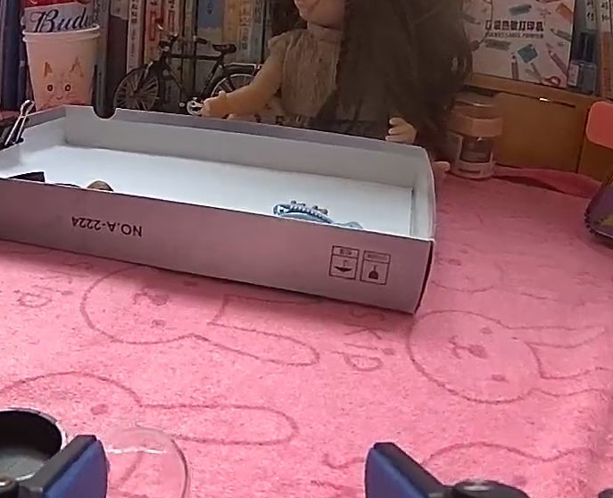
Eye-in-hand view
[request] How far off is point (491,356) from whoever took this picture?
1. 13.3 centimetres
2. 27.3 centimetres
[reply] 2.
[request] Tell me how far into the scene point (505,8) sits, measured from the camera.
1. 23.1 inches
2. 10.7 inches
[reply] 1.
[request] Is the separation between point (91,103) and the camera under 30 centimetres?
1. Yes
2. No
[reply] 2.
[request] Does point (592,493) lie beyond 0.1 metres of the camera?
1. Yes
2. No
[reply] 1.
